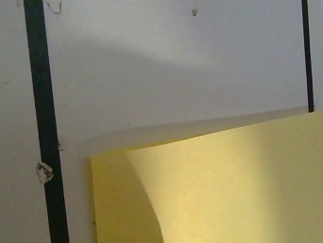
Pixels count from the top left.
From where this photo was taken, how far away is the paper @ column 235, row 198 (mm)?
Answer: 107 mm.
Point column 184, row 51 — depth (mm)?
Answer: 100 mm.
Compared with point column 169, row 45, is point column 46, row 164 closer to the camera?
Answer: Yes.
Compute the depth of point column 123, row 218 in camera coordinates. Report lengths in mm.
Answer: 86 mm.
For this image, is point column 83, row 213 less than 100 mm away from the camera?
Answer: Yes.
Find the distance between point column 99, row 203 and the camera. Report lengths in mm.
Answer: 83 mm.
